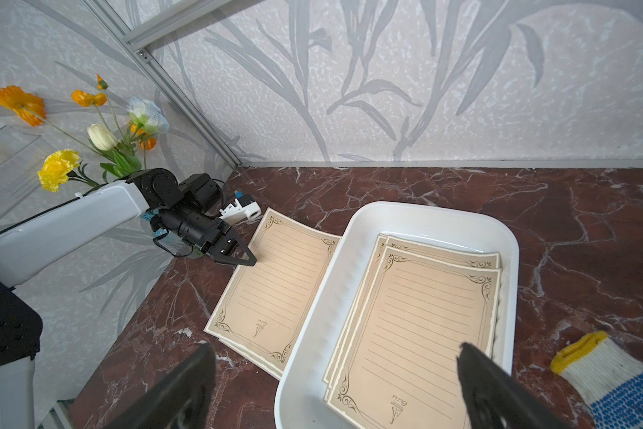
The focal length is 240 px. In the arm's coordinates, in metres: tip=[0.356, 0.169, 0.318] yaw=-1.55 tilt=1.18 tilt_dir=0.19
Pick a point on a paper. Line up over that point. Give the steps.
Paper: at (255, 322)
Spot straight below the gripper: (422, 405)
Error right in the picture ~ -0.292 m
Error up in the picture ~ 0.126 m
Picture right, in the arm's axes = (cos(yaw), sin(yaw)) = (cos(-1.55), sin(-1.55)) = (0.021, -1.000)
Picture up, in the arm's axes = (-sin(yaw), cos(yaw)) = (1.000, 0.021)
Move = error right * picture right + error up * picture up = -0.292 * (0.021, -1.000) + 0.126 * (1.000, 0.021) = (0.120, 0.295) m
Goal = tip + move = (0.356, 0.169) + (0.120, 0.295) = (0.476, 0.464) m
Length of the move = sqrt(0.120**2 + 0.295**2) = 0.318 m
Already lined up (within 0.02 m)? 0.318 >= 0.02, so no
